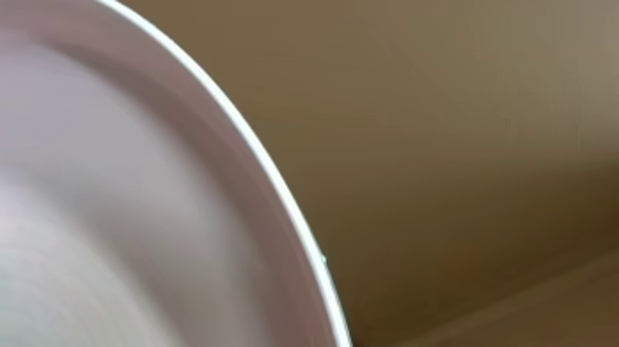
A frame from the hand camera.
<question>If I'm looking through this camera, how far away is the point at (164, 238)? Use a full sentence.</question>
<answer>From where the picture was taken, the point at (164, 238) is about 13.8 centimetres away.</answer>
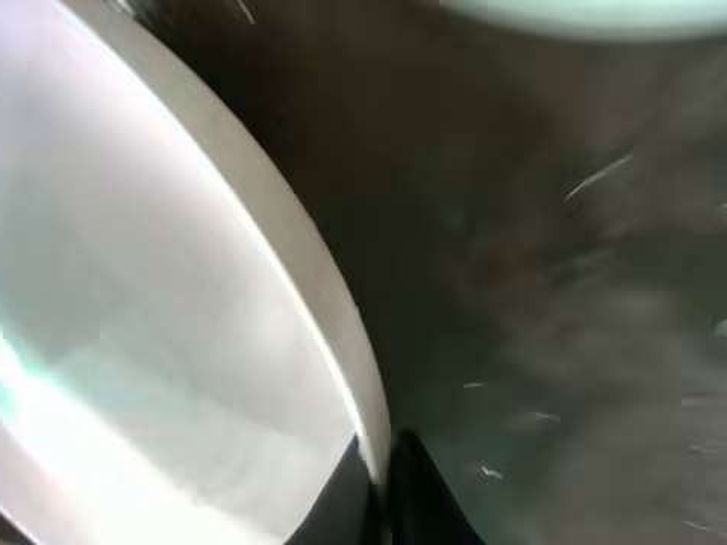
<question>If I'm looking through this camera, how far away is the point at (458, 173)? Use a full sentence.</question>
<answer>From where the picture was taken, the point at (458, 173) is about 11.0 centimetres away.</answer>
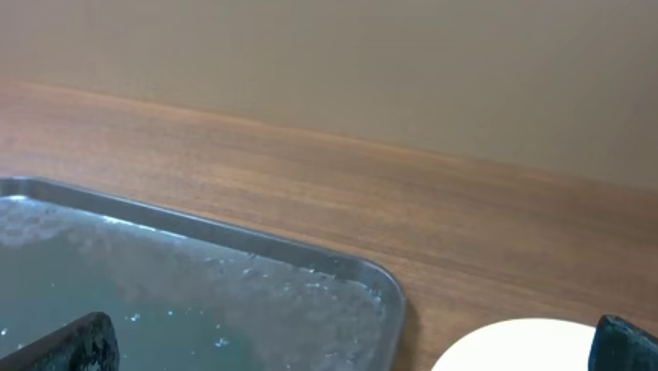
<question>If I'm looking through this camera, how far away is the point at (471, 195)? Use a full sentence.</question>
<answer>From where the picture was taken, the point at (471, 195) is about 52.7 centimetres away.</answer>
